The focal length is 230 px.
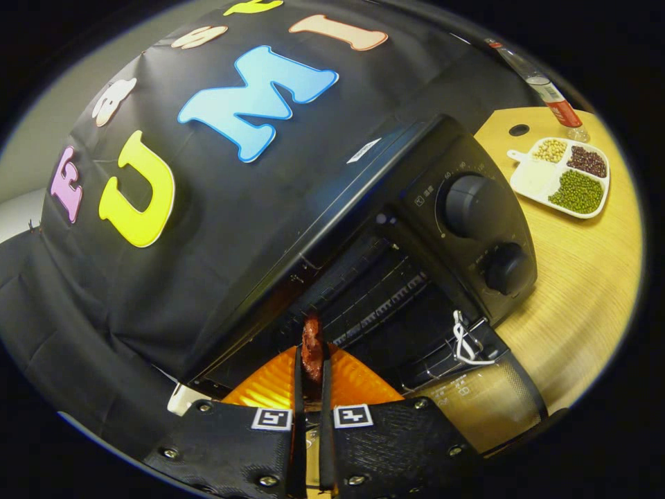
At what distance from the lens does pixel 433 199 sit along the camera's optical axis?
0.323ft

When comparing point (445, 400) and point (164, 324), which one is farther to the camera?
point (164, 324)

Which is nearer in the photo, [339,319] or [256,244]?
[339,319]

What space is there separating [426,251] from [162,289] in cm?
71.3

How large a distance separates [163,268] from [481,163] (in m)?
0.70

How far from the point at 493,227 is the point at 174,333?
849 mm

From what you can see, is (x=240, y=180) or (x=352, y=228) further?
(x=240, y=180)

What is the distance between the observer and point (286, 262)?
10.5cm

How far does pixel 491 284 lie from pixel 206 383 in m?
0.28

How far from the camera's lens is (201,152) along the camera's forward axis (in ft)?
1.32

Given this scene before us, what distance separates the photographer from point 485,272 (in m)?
0.12

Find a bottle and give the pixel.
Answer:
[545,86]

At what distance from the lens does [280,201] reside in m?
0.46

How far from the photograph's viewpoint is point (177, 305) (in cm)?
55.6

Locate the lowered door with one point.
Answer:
[479,395]

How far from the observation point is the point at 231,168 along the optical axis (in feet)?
1.39

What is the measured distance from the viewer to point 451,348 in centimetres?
14.0

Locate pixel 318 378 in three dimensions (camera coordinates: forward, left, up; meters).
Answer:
(0.097, 0.005, -0.075)

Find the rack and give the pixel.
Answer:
(375, 291)

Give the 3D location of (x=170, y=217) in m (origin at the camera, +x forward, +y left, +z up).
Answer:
(0.448, 0.404, 0.096)
